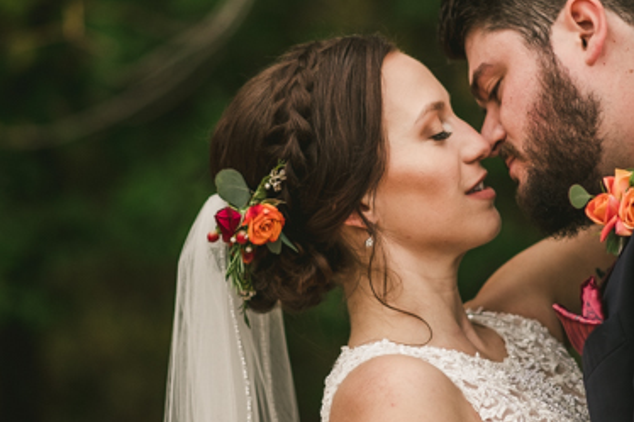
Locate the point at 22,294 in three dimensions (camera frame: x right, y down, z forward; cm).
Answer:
(-161, 46, 652)

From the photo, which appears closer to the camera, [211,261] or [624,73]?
[624,73]

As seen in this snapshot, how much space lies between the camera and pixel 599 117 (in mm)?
2656

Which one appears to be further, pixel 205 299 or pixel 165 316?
pixel 165 316

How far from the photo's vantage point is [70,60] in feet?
21.5

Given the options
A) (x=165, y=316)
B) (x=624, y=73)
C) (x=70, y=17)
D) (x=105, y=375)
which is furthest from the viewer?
(x=105, y=375)

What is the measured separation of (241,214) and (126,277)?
5.54 meters

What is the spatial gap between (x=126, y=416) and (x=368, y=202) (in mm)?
10504

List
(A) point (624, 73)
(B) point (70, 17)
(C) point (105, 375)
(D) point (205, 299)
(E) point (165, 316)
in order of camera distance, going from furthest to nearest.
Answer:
1. (C) point (105, 375)
2. (E) point (165, 316)
3. (B) point (70, 17)
4. (D) point (205, 299)
5. (A) point (624, 73)

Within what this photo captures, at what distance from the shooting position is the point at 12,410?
965 centimetres

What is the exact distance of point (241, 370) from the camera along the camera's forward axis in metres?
3.12

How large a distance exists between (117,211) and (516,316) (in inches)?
129

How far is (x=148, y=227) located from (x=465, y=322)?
3228 mm

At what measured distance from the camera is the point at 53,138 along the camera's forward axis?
251 inches

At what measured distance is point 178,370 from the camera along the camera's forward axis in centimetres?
315

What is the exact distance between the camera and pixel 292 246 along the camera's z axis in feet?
9.65

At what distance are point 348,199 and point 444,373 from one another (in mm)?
486

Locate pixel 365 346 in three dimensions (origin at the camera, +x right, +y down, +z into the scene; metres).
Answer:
(0.12, 0.33, 2.86)

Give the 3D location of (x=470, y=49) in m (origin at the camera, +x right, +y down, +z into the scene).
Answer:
(0.38, -0.40, 2.93)

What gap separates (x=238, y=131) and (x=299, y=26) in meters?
3.73

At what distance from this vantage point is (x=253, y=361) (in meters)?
3.20

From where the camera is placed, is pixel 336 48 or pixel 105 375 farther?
pixel 105 375

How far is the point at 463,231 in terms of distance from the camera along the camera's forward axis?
2.91 metres
